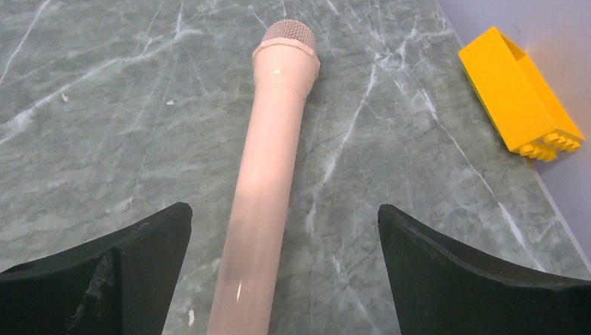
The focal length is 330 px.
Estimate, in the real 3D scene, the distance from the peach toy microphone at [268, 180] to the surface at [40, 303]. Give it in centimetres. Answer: Straight line: 13.4cm.
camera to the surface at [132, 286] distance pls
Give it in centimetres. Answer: Maybe 9.8cm.
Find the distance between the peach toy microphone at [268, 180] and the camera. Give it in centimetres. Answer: It's roughly 19.1cm from the lens.
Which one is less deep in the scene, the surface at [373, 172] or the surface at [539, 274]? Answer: The surface at [539, 274] is closer.
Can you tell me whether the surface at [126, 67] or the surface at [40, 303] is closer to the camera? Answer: The surface at [40, 303] is closer.
